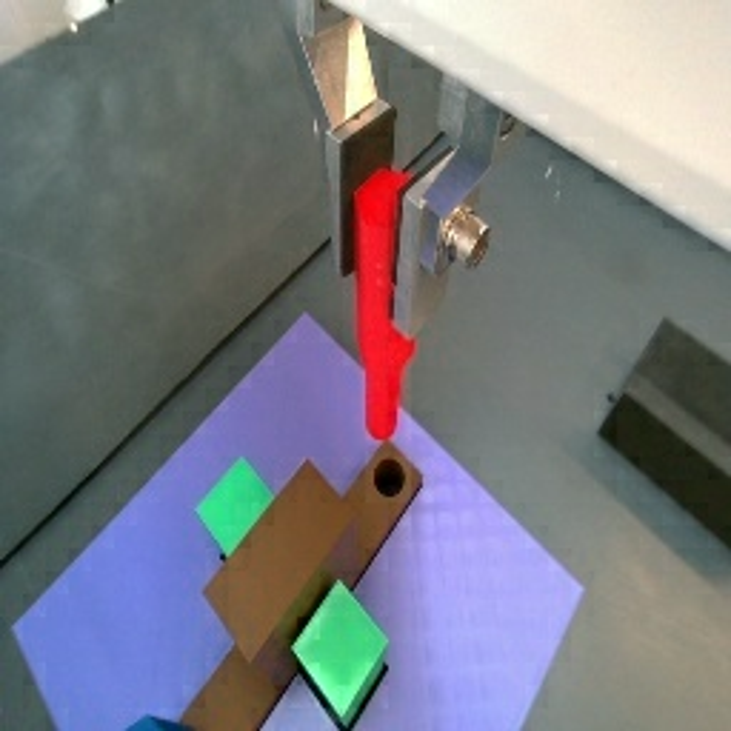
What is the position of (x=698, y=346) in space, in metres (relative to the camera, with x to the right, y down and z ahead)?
(0.265, -0.013, 0.343)

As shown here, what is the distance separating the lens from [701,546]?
1.025 ft

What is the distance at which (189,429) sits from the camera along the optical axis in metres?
0.360

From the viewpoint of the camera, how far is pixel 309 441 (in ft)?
0.963

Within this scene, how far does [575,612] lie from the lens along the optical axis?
295 mm

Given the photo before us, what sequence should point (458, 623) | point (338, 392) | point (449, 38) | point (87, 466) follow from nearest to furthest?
point (449, 38), point (458, 623), point (338, 392), point (87, 466)

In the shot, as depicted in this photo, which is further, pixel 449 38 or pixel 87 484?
pixel 87 484

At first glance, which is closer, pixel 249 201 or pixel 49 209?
pixel 49 209

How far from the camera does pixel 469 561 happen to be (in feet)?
0.849

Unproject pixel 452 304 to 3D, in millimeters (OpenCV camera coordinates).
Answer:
(88, -45, 412)

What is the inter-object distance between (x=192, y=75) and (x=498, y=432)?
331 mm

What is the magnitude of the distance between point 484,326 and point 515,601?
0.649 feet

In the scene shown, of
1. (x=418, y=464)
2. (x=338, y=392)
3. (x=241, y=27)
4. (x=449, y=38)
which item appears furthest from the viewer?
(x=241, y=27)

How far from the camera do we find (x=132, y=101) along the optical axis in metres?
0.344

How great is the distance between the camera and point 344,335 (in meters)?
0.398

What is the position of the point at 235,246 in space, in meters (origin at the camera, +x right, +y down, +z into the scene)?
(-0.106, -0.080, 0.391)

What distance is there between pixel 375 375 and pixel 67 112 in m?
0.297

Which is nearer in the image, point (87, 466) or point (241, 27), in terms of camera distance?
point (87, 466)

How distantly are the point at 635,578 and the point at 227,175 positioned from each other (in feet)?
1.282

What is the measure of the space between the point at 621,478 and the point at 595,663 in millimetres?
107

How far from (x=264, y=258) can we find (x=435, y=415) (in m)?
0.185

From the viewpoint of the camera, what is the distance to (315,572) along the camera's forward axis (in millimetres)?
182

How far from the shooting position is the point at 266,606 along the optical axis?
175 millimetres
